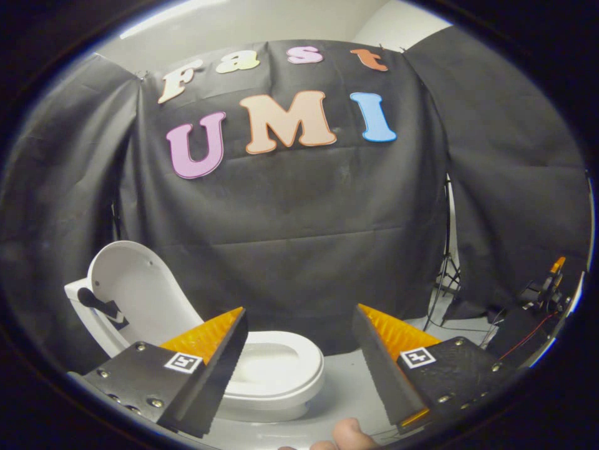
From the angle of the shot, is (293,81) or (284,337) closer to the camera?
(284,337)

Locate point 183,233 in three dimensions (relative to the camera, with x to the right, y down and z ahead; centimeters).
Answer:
(-52.2, 3.8, 81.5)

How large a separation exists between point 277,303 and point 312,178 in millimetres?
622

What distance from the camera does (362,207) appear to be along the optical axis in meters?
0.792

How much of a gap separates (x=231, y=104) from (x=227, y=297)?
3.309 feet

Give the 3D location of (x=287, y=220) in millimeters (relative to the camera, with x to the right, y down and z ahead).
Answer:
(-46, -19, 810)

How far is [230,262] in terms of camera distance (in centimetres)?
82.0

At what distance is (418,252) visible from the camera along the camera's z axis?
82.6 cm

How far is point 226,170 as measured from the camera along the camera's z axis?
2.612ft

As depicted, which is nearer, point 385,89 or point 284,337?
point 284,337

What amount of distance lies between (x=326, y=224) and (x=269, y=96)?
0.705 m

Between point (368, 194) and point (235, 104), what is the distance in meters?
0.749

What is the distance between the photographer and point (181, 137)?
2.556 feet

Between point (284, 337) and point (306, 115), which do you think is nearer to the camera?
point (284, 337)

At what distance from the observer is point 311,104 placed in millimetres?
750

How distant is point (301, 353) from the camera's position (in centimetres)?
43.4

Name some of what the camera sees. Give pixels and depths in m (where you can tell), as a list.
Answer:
- cistern (83, 300)
- tripod stand (445, 275): 0.883 m
- white toilet (276, 381)

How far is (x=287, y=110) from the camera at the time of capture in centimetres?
75.4
